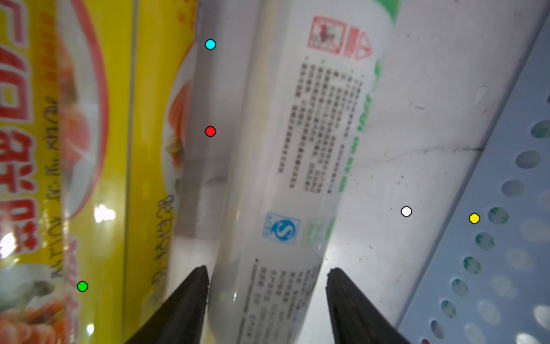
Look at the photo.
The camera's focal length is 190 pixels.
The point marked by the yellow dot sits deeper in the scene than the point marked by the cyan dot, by 0.02 m.
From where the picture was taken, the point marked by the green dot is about 0.07 m away.
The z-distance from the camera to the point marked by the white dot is 0.12 m.
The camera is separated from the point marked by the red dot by 0.10 m.
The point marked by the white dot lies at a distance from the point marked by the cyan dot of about 0.14 m.
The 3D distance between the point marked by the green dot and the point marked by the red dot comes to 0.07 m.
